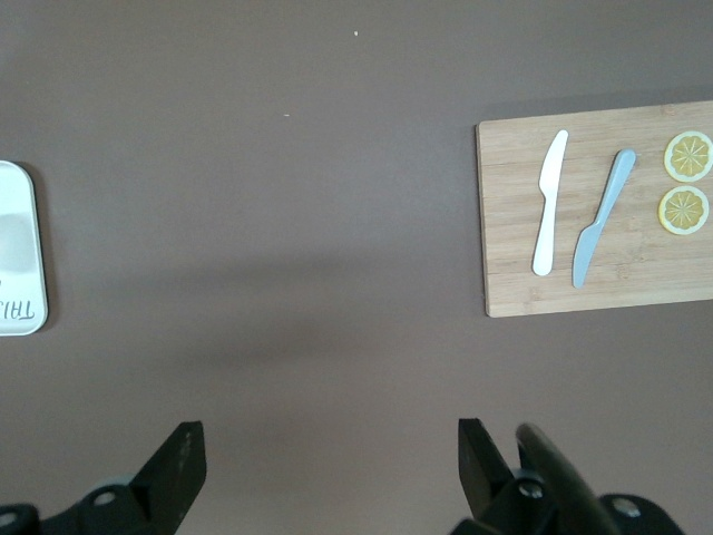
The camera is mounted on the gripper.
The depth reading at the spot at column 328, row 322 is 55.3 centimeters.
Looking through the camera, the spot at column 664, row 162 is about 50.9 centimeters away.
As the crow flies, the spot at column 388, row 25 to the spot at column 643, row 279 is 43.9 centimeters.
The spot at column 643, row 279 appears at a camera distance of 52.8 centimeters.
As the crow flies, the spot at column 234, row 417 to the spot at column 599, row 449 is 48.7 centimeters.
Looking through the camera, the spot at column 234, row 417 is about 56.9 centimeters away.
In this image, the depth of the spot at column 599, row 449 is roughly 56.8 centimeters.
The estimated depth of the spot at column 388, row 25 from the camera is 51.0 centimeters.
